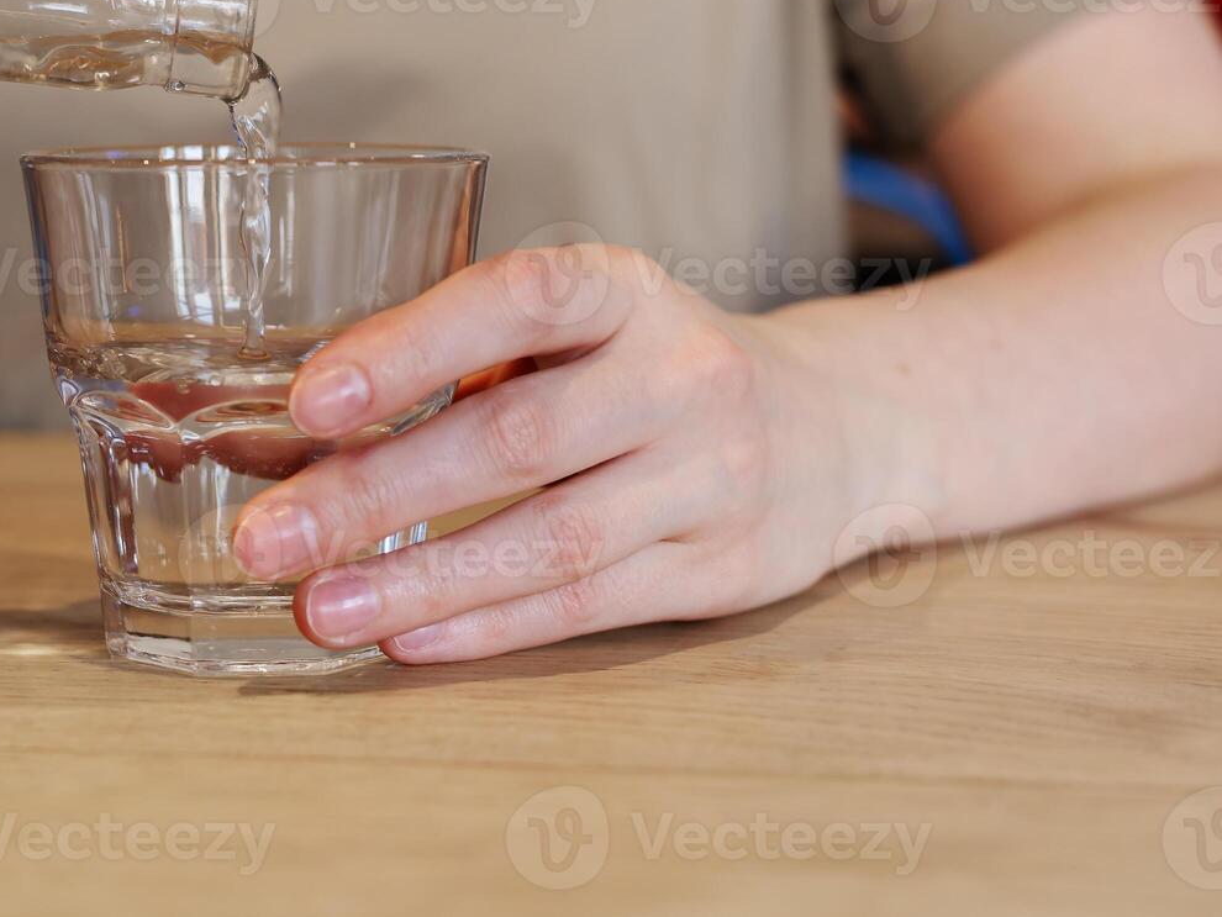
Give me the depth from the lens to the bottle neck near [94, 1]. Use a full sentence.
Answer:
The distance between the camera and the bottle neck near [94, 1] comes out to 47.7 cm.
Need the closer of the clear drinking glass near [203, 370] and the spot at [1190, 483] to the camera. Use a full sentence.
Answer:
Between the spot at [1190, 483] and the clear drinking glass near [203, 370], the nearer to the camera turns out to be the clear drinking glass near [203, 370].
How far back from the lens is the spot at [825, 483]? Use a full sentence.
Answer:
In this image, the depth of the spot at [825, 483] is roughly 51.3 cm.
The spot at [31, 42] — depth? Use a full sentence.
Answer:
The range from the camera to the spot at [31, 42] is 48.4 cm.
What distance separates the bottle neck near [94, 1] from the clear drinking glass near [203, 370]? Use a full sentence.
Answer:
The real-world distance between the bottle neck near [94, 1] and the clear drinking glass near [203, 370] is approximately 7.9 cm.
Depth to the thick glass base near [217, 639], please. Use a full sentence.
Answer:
The thick glass base near [217, 639] is at a depth of 45.9 cm.
